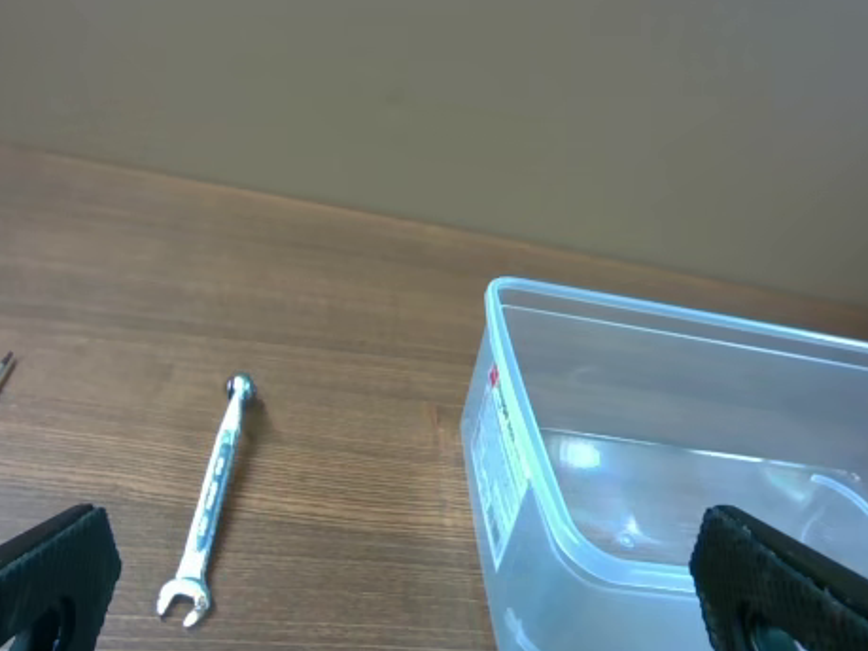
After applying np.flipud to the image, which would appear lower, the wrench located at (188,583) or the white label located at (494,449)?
the white label
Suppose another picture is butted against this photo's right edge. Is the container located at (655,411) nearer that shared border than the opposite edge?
yes
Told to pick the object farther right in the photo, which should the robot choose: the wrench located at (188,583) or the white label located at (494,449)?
the white label
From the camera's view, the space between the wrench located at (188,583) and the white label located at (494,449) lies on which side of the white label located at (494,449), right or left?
left
